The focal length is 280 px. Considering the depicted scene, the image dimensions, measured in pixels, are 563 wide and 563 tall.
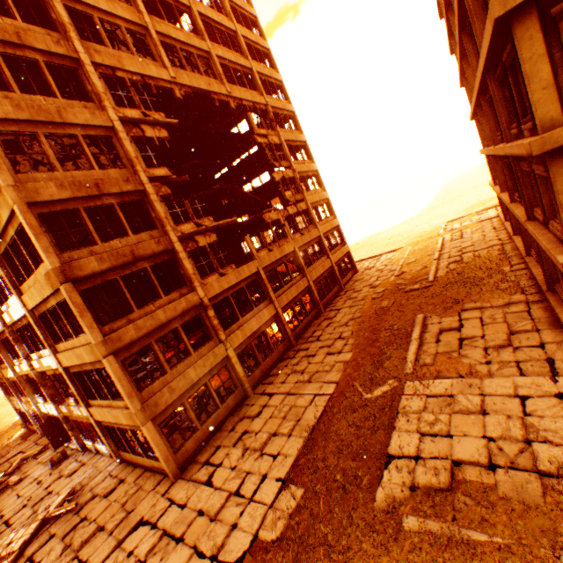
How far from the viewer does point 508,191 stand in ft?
49.1

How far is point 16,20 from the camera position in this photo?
35.9 ft

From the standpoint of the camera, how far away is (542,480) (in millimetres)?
5957

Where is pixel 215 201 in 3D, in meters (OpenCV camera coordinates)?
(-5.60, -6.79, 23.73)

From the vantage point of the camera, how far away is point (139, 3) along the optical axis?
51.4ft

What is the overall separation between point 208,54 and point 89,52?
9517 mm

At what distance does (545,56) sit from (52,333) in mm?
19240

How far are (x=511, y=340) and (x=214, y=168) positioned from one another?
34.2 meters

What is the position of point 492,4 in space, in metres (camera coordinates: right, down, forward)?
(4.57, -6.00, 6.10)

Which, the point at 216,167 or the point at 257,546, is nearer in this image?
the point at 257,546

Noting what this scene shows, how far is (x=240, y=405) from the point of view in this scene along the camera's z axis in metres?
14.7

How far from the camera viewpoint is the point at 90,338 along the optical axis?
10.4 m

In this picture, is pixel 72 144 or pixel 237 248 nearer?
pixel 72 144

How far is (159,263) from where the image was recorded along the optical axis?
517 inches

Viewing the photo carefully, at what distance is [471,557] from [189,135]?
2819cm

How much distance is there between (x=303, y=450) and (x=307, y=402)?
2.56 metres

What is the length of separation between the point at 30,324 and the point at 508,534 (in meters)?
19.3

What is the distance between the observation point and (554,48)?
6.14 m

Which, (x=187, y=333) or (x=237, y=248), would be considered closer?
(x=187, y=333)

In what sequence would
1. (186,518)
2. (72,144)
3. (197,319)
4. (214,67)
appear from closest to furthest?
(186,518), (72,144), (214,67), (197,319)

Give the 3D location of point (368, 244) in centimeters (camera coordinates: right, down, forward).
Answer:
(1584, -667, 5147)

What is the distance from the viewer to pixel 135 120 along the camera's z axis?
1377 cm

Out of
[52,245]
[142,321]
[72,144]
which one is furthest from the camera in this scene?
[72,144]
